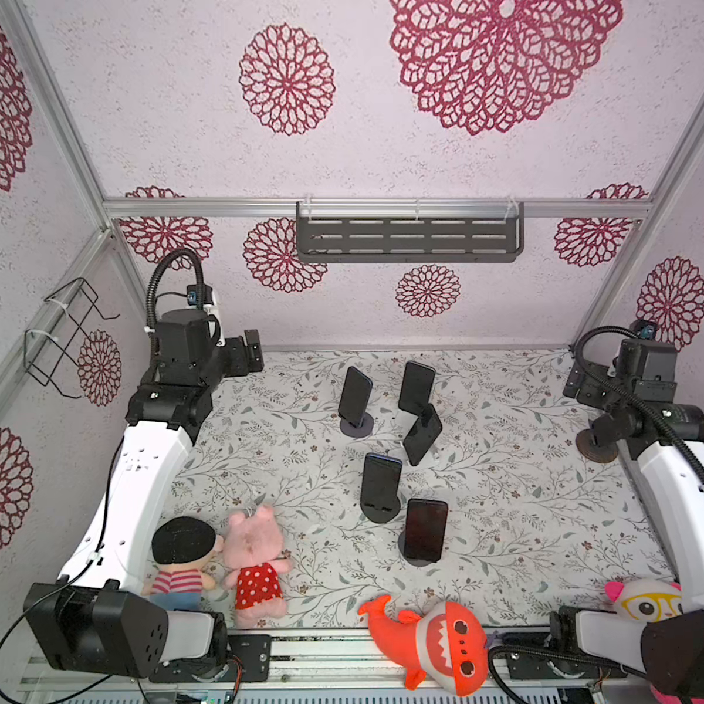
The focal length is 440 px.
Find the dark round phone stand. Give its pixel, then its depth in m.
(419, 562), 0.846 m
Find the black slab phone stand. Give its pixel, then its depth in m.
(378, 503), 0.889 m
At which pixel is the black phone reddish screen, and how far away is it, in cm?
(424, 532), 79.5 cm
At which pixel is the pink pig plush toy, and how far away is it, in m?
(253, 538), 0.817 m
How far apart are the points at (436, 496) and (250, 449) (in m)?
0.441
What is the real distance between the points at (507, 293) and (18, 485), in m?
1.139
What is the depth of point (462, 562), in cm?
86.5
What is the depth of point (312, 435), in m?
1.059
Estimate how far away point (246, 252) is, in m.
1.054
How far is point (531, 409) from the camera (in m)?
1.111
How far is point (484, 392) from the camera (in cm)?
114.8
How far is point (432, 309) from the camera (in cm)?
120.0
